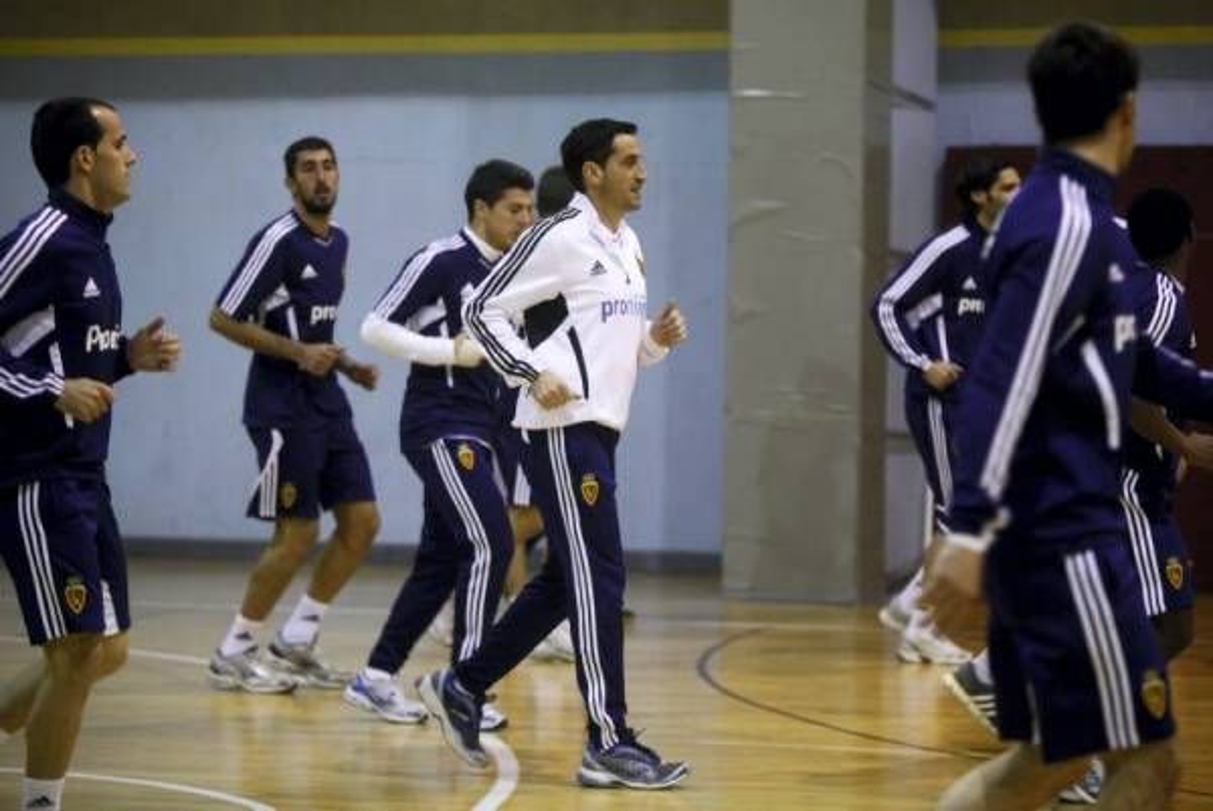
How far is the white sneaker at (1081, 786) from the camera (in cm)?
1309.4
